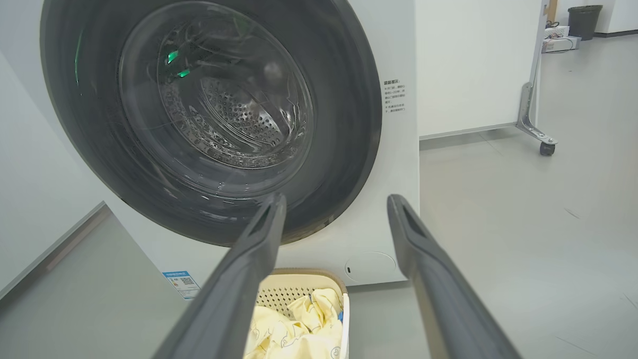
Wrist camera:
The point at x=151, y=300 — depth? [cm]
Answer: 68.8
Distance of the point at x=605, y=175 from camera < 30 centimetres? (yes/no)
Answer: No
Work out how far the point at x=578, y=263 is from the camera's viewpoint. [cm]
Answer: 52.8
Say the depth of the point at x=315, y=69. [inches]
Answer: 12.3
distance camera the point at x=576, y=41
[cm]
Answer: 198.6
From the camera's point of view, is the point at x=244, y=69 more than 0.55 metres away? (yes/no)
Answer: No
